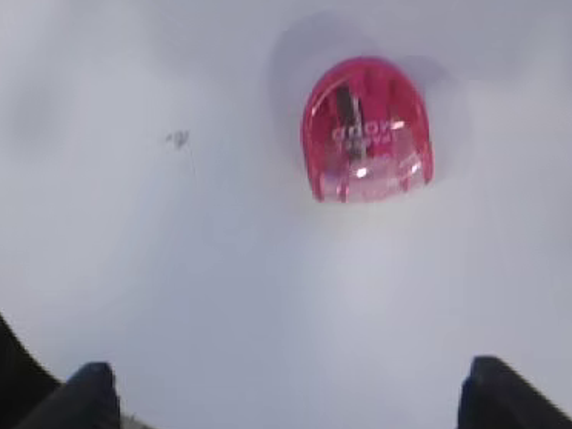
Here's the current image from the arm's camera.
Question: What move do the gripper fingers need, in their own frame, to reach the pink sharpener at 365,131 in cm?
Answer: 2.5 cm to the right; 0.8 cm up; 10.4 cm forward.

